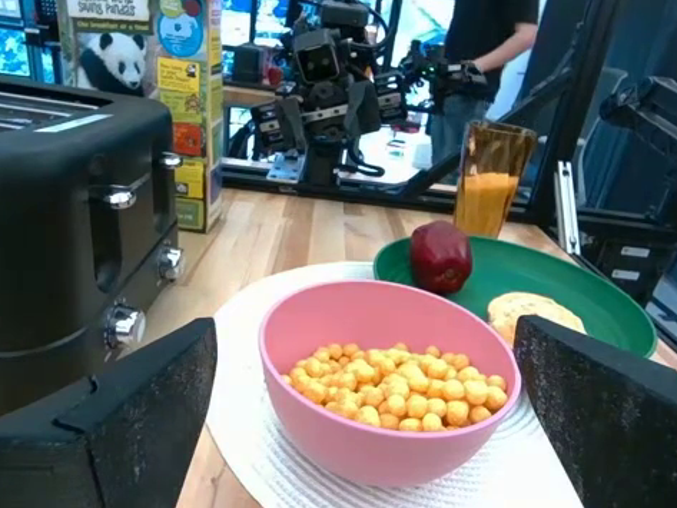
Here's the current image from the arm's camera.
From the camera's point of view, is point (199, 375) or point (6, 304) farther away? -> Point (6, 304).
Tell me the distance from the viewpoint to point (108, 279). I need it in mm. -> 292 mm.
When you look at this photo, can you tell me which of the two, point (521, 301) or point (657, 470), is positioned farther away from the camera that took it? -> Point (521, 301).
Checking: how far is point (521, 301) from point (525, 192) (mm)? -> 403 mm.
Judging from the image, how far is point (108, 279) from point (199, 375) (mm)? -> 231 mm.
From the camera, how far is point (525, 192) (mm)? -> 786 mm.
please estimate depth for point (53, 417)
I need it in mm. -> 60 mm.
